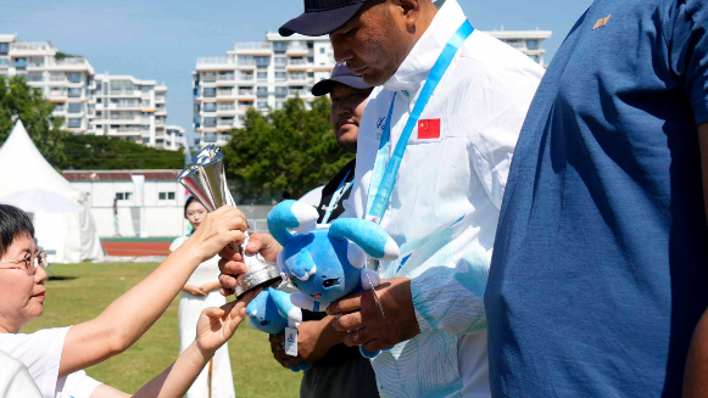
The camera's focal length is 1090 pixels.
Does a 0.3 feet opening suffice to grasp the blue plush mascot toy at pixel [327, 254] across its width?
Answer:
No
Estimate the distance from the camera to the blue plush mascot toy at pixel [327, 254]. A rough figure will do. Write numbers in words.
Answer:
Six feet
